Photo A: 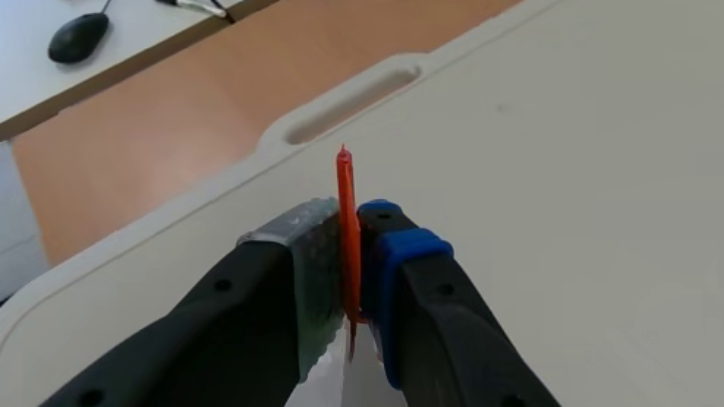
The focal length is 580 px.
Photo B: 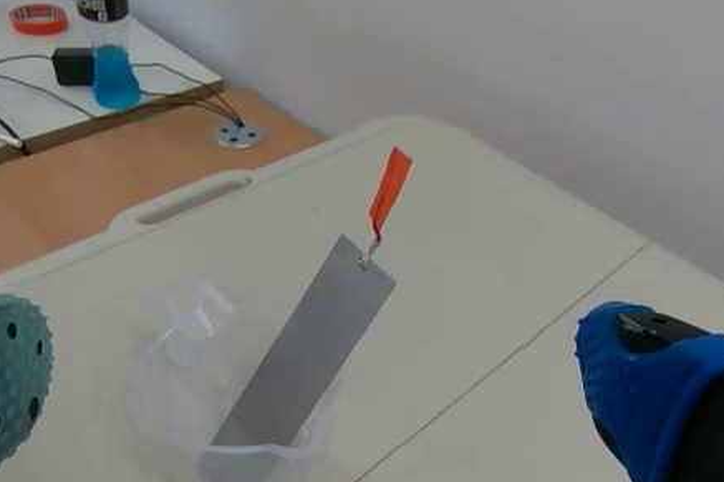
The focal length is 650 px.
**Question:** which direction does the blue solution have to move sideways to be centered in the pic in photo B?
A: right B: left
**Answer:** A

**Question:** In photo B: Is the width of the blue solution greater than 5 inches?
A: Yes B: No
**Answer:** B

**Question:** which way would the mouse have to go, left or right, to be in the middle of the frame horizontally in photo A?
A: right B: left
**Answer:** A

